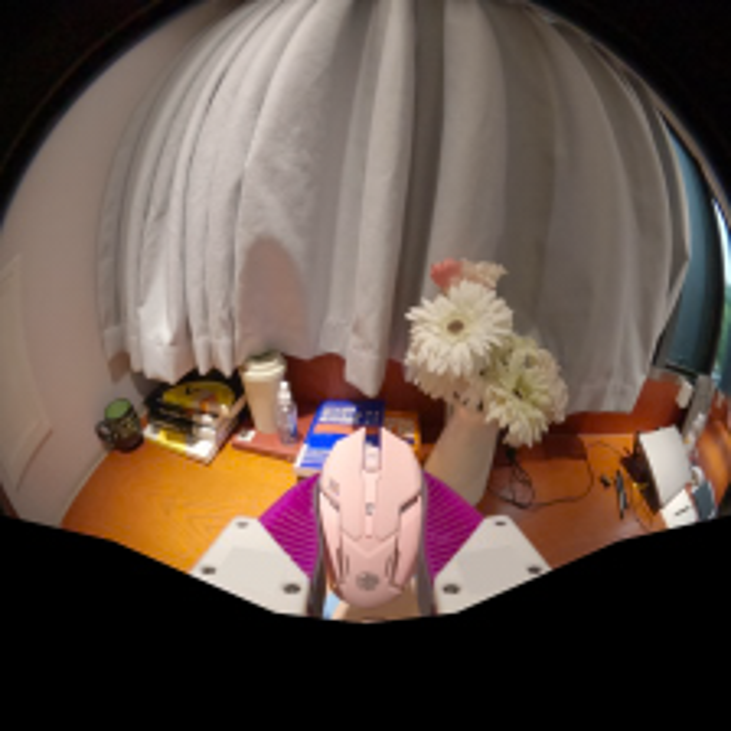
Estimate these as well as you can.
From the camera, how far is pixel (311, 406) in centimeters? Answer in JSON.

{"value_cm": 65.1}

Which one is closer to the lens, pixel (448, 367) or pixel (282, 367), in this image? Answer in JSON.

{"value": "pixel (448, 367)"}

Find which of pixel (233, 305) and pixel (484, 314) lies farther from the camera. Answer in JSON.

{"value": "pixel (233, 305)"}

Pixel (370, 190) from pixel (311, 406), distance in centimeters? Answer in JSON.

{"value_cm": 47.8}

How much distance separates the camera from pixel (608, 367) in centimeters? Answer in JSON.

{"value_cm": 37.8}

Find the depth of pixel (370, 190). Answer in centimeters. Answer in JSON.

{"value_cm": 32.6}

